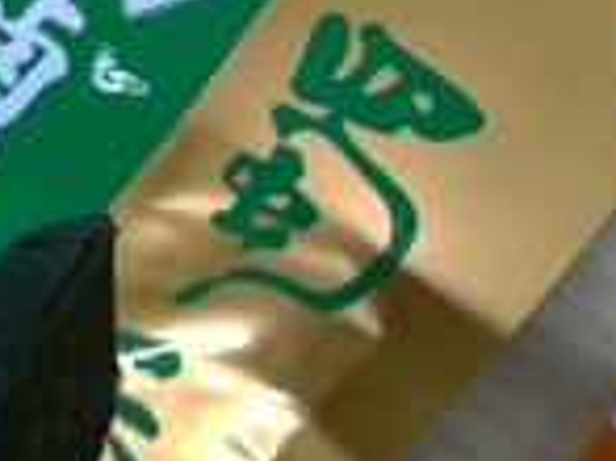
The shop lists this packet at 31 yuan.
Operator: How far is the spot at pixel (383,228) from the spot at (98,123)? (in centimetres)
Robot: approx. 5.0 centimeters
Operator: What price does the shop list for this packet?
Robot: The shop lists it at 31 yuan.
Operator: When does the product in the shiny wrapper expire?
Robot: Can't tell from the photo
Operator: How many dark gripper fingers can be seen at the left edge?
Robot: Just one
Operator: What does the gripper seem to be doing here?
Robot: Perhaps reaching for or handling a packet
